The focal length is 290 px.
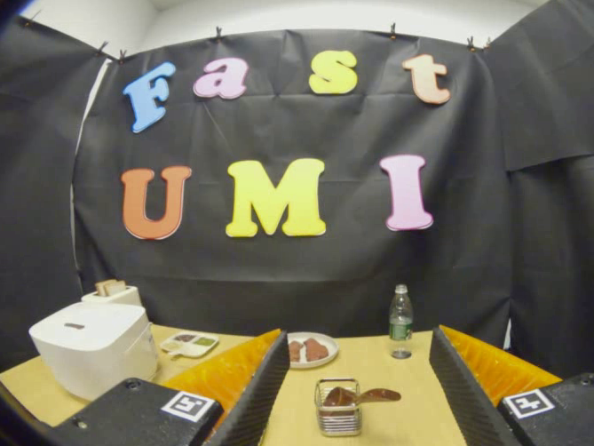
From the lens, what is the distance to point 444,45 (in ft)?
3.077

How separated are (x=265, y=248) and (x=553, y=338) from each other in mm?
1080

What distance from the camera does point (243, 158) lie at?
100.6cm

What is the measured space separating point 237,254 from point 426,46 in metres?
1.273

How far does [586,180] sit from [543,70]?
497mm

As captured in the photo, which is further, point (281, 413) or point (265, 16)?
point (265, 16)

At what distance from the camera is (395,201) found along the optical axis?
3.045 feet

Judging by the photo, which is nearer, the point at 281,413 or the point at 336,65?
the point at 281,413

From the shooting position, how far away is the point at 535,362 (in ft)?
2.082

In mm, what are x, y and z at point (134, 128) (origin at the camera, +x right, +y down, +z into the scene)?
(-714, -438, 1000)

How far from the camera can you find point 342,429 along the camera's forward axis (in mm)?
358

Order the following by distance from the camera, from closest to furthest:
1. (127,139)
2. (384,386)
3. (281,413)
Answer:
(281,413), (384,386), (127,139)

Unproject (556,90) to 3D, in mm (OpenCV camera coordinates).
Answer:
(829, -525, 543)

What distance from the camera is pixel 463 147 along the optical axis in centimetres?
91.7

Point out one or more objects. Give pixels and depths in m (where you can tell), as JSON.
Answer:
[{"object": "white plate", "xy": [310, 350], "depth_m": 0.711}, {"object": "small clear chopstick holder", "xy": [338, 416]}, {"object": "clear plastic bottle", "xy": [399, 321]}]

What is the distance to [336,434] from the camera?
1.165 feet

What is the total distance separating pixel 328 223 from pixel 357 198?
0.140 m

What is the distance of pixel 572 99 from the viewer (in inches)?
19.04
